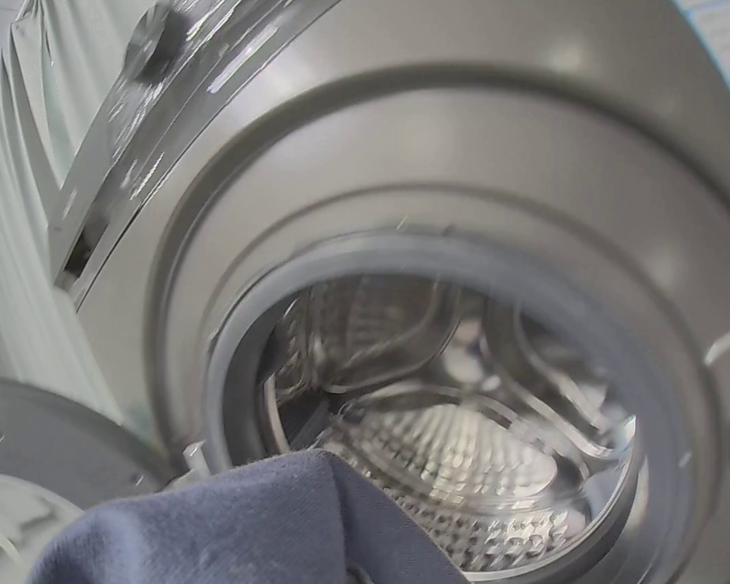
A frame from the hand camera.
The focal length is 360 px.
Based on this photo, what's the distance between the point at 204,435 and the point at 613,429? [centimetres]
47.1 cm.
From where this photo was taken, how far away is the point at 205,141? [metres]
0.198 m.
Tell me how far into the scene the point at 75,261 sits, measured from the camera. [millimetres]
292 mm.
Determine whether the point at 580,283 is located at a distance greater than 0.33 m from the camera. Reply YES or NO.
NO.
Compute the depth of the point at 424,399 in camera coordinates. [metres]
0.495 m.
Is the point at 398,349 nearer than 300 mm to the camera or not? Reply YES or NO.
NO.
